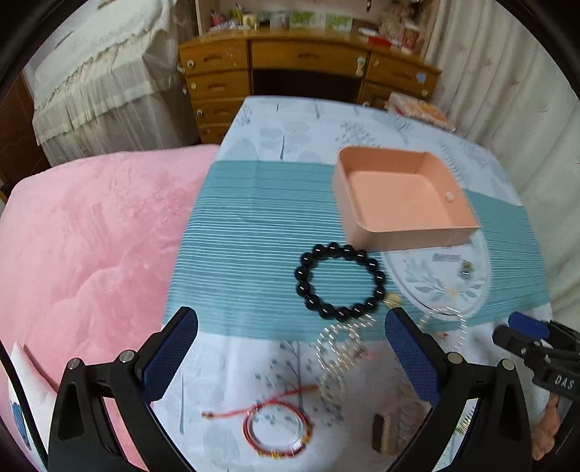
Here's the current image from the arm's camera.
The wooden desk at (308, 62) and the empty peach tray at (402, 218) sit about 858 mm from each other.
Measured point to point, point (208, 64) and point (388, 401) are 1198 mm apart.
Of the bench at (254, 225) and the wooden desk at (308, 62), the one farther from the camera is the wooden desk.
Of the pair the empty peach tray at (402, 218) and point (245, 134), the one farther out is point (245, 134).
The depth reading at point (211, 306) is 208 mm.
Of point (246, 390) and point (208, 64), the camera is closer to point (246, 390).
